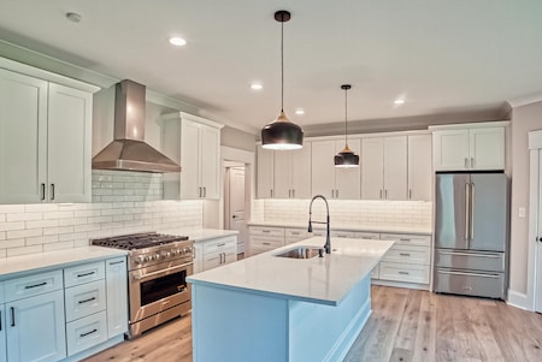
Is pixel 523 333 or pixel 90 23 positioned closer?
pixel 90 23

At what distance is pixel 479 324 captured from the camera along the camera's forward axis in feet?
12.0

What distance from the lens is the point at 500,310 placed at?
161 inches

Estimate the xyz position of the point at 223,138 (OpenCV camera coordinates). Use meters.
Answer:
(-0.76, -0.66, 5.56)

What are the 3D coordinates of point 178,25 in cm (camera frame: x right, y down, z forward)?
(-66, -110, 254)

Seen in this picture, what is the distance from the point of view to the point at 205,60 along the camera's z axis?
3191mm

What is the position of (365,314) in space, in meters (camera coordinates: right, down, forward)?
(1.05, 1.50, 3.77)

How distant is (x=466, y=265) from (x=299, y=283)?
11.9 feet

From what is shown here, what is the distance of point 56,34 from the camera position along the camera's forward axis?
270cm

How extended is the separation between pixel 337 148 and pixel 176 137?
274 centimetres

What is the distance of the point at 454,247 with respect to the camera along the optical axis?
4.72m

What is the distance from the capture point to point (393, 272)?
5103 mm

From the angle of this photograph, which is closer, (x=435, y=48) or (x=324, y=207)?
(x=435, y=48)

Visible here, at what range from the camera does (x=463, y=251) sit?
15.3 ft

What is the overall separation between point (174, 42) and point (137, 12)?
0.46 metres

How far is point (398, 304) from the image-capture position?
14.1 feet

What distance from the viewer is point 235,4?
7.37 feet

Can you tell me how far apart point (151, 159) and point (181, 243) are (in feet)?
3.12

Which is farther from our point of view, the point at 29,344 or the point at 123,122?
the point at 123,122

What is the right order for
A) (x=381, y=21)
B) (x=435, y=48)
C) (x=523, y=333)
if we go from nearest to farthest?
(x=381, y=21) < (x=435, y=48) < (x=523, y=333)

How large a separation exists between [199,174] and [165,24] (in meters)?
2.25

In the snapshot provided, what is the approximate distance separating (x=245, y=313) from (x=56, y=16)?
92.9 inches

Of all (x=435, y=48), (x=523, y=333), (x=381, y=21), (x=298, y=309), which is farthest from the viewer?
(x=523, y=333)
